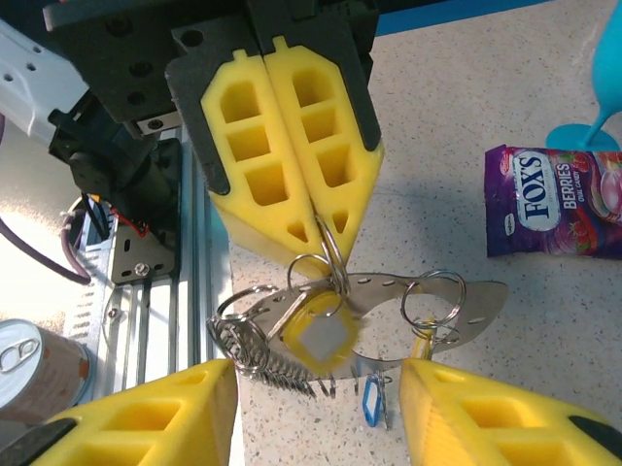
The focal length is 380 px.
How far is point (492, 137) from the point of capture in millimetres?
446

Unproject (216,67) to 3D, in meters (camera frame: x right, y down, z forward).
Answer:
(-0.026, -0.045, 0.101)

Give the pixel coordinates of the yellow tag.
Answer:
[322, 340]

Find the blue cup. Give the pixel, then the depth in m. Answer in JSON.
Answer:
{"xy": [602, 98], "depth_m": 0.353}

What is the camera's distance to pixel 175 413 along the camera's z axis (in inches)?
2.70

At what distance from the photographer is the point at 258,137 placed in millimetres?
106

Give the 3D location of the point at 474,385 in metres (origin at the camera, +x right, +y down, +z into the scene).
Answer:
(0.032, 0.029, 0.074)

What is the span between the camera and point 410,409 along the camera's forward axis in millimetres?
85

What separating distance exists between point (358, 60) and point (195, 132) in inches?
2.00

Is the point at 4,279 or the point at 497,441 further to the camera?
the point at 4,279

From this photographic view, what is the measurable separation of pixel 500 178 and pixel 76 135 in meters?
0.400

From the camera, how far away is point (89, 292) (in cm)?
39.4

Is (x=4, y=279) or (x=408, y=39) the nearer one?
(x=4, y=279)

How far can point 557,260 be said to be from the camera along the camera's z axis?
35.8 centimetres

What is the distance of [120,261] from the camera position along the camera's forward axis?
40.0cm

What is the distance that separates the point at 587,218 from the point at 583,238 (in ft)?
0.062

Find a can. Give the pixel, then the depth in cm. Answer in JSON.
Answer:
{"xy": [34, 375], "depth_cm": 28.6}

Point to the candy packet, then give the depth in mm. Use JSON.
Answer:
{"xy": [554, 200], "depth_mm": 357}

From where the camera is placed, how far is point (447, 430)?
6.3 cm

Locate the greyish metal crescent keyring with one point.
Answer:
(481, 296)

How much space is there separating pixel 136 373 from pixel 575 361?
38.0cm

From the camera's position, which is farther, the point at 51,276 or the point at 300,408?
the point at 51,276
